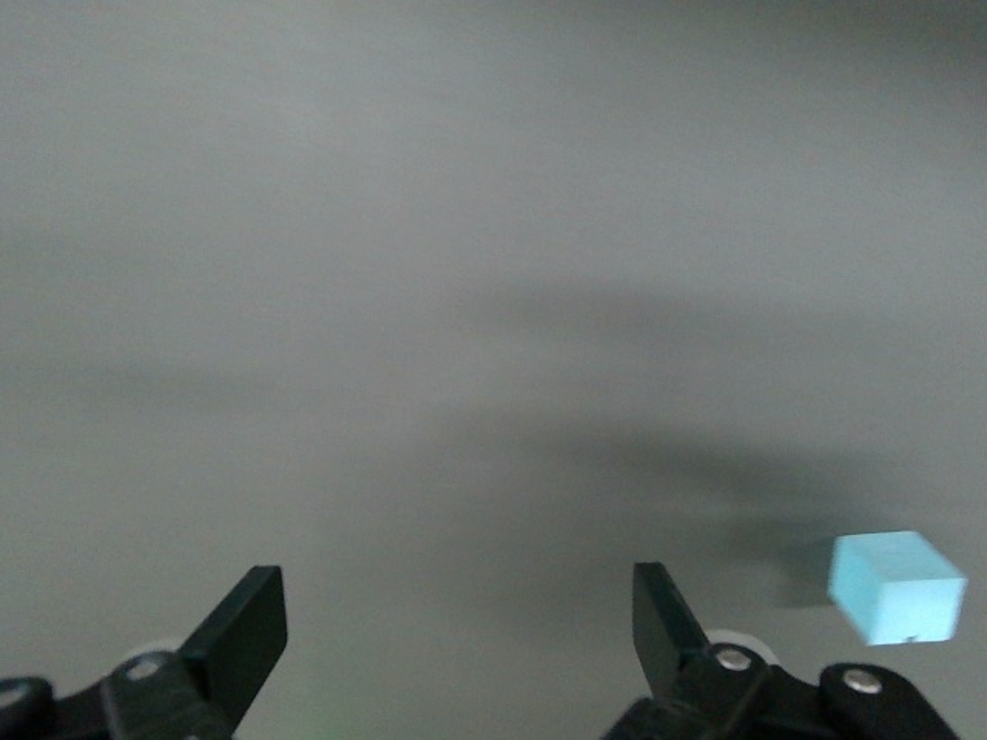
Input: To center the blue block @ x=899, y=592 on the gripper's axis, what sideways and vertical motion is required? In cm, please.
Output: Right by 30.6 cm, down by 12.1 cm.
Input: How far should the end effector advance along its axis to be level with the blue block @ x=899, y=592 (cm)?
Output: 26.4 cm.
